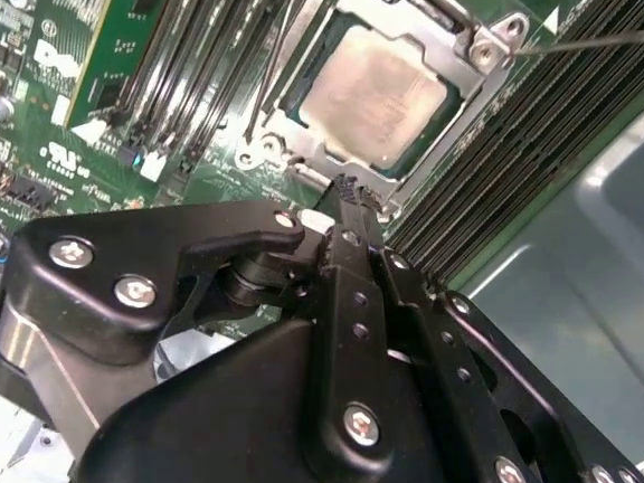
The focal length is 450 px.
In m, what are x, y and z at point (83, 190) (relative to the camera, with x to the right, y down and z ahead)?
(-0.103, -0.022, 0.188)

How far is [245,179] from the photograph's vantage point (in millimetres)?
185

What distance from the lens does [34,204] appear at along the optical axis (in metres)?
0.190

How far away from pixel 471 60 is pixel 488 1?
19 mm

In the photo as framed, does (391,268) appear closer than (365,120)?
Yes

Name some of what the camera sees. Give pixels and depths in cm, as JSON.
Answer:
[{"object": "cpu cover", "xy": [295, 145], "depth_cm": 17.0}]

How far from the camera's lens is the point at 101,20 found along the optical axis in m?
0.121

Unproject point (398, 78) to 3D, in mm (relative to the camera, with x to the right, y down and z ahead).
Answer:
(27, -57, 155)

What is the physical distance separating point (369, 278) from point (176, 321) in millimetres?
46

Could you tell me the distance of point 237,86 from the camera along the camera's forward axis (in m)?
0.162

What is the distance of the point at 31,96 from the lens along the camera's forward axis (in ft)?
0.544

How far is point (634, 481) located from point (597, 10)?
0.144m

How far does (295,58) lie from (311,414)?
0.419 feet

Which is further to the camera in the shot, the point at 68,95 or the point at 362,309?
the point at 68,95

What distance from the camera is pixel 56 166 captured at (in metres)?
0.182

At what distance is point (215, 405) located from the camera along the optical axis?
0.205ft

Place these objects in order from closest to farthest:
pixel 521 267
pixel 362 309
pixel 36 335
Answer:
pixel 36 335
pixel 362 309
pixel 521 267

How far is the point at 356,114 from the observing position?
162 mm
